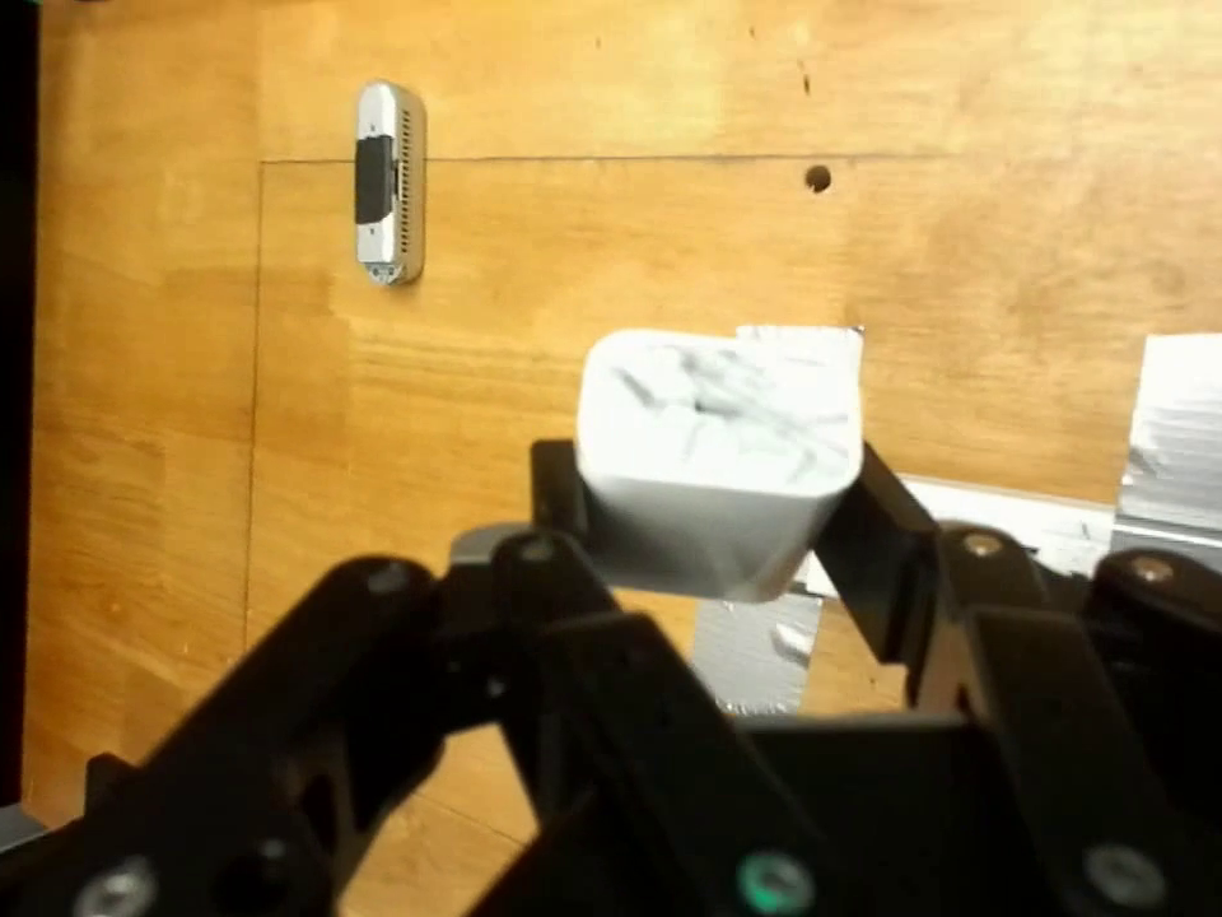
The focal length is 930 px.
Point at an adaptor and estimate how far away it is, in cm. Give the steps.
Location: (719, 427)
Endpoints: (577, 464), (859, 464)
Apparent span = 859 − 577 = 282 px
Actual span ≈ 4.3 cm
Distance = focal length × actual span / apparent span = 930 × 4.3 / 282 = 14.2 cm
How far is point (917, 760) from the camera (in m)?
0.089
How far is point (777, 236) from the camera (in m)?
0.344
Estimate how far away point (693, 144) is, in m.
0.359
